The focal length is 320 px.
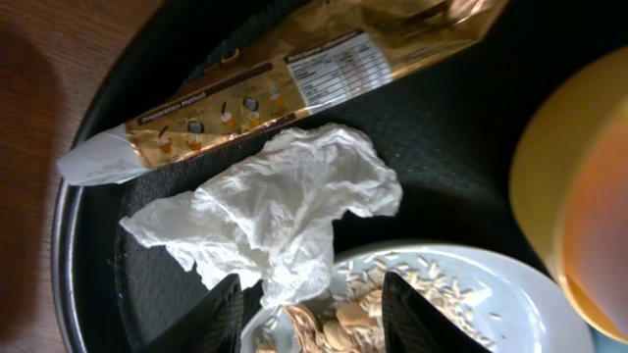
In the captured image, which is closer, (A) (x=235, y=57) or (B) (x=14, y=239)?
(A) (x=235, y=57)

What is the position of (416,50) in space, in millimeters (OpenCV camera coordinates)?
(33, -42, 104)

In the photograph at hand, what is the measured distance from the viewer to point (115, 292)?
0.529 feet

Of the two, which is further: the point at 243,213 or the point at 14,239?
the point at 14,239

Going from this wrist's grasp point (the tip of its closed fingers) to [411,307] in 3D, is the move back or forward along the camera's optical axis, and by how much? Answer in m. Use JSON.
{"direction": "back", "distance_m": 0.025}

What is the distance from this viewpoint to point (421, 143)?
14.4 cm

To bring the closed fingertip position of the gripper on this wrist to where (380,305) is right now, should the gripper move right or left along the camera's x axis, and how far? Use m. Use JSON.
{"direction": "right", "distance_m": 0.032}

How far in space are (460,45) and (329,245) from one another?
0.281 feet

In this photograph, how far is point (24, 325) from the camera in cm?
17.3

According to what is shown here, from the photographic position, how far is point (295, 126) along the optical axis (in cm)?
13.5

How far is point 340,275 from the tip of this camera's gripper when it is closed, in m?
0.06

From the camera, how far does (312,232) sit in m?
0.12

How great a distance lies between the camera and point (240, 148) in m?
0.14

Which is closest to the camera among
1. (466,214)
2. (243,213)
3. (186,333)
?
(186,333)

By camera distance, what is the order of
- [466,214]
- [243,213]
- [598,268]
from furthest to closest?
[466,214] > [243,213] > [598,268]

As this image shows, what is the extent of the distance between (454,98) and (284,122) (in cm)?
7.9

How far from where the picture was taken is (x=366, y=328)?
150 millimetres

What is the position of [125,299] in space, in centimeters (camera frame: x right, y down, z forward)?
(-9.9, 6.4, 16.4)

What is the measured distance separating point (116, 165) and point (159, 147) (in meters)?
0.02

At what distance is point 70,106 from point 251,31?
0.09m

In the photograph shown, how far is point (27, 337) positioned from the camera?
17.6 centimetres

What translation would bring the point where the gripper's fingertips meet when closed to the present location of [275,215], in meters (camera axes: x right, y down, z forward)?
(-0.015, -0.019, 0.030)

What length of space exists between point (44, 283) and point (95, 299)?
3.7 cm

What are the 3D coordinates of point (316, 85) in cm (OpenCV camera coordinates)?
(0.0, -2.9, 10.2)

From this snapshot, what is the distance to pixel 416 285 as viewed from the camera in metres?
0.15

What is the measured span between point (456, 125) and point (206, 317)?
125mm

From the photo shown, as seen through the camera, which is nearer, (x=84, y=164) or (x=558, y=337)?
(x=84, y=164)
